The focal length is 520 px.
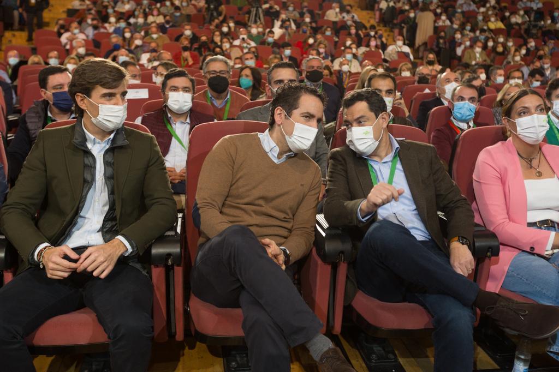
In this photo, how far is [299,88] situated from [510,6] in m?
14.2

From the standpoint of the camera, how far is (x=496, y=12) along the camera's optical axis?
532 inches

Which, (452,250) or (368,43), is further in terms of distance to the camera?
(368,43)

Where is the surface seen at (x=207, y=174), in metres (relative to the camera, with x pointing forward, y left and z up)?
(1.85, 0.26, 0.04)

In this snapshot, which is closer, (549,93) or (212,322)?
(212,322)

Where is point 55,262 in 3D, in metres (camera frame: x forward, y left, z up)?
(1.56, 0.67, -0.23)

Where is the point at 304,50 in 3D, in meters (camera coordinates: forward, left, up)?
(10.24, -0.50, 2.67)

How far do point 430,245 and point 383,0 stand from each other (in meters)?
13.2

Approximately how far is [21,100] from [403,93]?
351 centimetres

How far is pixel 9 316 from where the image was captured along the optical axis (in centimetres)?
146

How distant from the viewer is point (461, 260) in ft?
5.79

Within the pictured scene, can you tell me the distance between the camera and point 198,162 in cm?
202

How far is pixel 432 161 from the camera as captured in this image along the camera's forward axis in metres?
2.07

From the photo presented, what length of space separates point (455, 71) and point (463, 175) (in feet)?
21.4

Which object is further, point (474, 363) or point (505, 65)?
point (505, 65)

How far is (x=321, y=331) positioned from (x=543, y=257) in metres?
0.97

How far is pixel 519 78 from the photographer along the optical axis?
651 centimetres

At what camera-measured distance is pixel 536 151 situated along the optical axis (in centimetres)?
220

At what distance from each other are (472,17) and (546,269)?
13012 mm

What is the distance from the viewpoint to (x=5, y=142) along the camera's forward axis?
238 cm

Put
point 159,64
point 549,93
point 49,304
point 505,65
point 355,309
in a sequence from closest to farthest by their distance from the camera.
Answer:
1. point 49,304
2. point 355,309
3. point 549,93
4. point 159,64
5. point 505,65

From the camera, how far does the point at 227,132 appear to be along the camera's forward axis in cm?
208

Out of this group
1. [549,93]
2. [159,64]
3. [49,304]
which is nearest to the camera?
[49,304]
